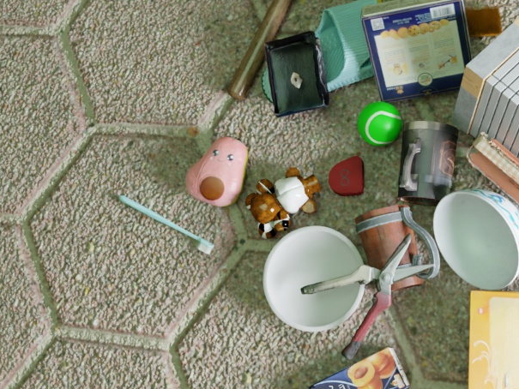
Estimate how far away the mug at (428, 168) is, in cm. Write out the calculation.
Edges: (427, 120), (427, 205)
Real span ≈ 11.9 cm
Span in the image = 205 - 120 = 85 px
Focal length ≈ 790 px
Depth = focal length × real span / span in the image = 790 × 11.9 / 85 = 110.6 cm
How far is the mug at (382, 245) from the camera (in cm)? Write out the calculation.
Edges: (386, 207), (413, 286)
Real span ≈ 11.7 cm
Span in the image = √((413 - 386)² + (286 - 207)²) = 83 px
Depth = focal length × real span / span in the image = 790 × 11.7 / 83 = 111.4 cm
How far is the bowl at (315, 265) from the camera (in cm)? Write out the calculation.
Edges: (313, 225), (313, 332)
Real span ≈ 15.4 cm
Span in the image = 332 - 225 = 107 px
Depth = focal length × real span / span in the image = 790 × 15.4 / 107 = 113.7 cm
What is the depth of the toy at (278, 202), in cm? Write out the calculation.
Edges: (254, 217), (317, 179)
Real span ≈ 11.0 cm
Span in the image = √((317 - 254)² + (217 - 179)²) = 74 px
Depth = focal length × real span / span in the image = 790 × 11.0 / 74 = 117.4 cm
